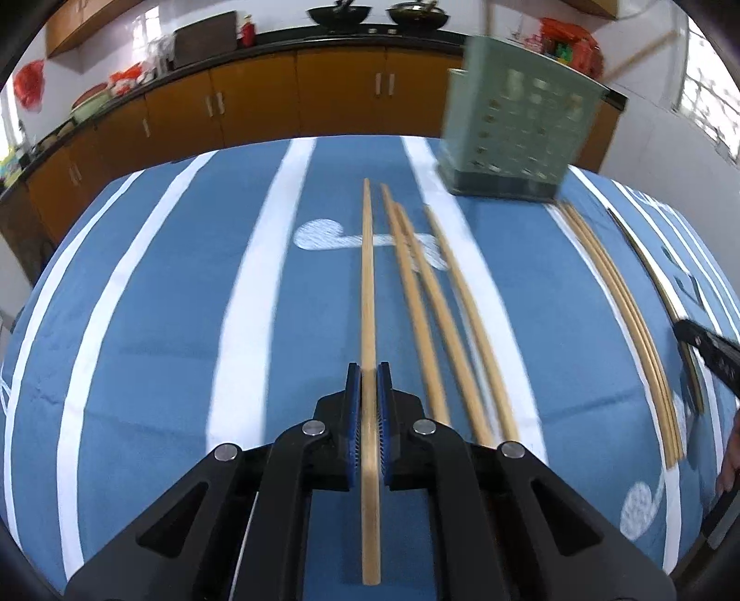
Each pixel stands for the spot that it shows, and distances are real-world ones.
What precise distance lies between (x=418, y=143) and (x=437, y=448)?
327 millimetres

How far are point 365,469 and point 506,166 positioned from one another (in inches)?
9.66

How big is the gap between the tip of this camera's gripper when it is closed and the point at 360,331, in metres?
0.03

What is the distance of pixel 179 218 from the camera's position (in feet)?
0.68

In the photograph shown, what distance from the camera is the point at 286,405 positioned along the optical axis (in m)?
0.12

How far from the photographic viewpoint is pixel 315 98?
1.00 meters

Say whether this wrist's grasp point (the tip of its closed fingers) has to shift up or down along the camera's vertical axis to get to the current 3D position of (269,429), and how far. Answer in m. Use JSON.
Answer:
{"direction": "down", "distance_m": 0.023}

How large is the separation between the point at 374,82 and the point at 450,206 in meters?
1.15

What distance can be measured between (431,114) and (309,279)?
1.32 m

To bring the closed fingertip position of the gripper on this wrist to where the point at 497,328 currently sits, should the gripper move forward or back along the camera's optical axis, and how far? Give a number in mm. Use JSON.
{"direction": "forward", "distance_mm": 19}

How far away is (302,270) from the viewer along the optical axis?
6.72 inches

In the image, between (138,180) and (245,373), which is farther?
(138,180)

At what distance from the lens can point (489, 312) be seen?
156 mm

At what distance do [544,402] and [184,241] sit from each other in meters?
0.27

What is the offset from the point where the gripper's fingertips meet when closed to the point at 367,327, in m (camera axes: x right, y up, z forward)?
(0.000, 0.021, 0.012)

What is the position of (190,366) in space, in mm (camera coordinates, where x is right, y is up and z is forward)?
(-95, -35, 127)

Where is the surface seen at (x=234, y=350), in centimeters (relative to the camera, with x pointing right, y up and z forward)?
(-7.0, -2.6, 13.6)

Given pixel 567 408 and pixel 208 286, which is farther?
pixel 208 286

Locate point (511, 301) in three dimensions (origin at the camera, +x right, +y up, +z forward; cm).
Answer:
(8.8, 0.0, 16.1)

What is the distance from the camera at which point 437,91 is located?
1.02 meters

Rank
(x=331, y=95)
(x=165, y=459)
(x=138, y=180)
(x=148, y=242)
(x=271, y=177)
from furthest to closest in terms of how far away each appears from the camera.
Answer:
(x=331, y=95) → (x=138, y=180) → (x=271, y=177) → (x=148, y=242) → (x=165, y=459)

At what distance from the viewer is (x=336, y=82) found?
953 millimetres

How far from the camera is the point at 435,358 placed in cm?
13.7

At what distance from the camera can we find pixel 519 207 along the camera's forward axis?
0.750 ft

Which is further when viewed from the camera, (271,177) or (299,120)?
(299,120)

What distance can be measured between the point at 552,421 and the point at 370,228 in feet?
0.54

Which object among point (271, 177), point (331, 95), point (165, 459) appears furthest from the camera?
point (331, 95)
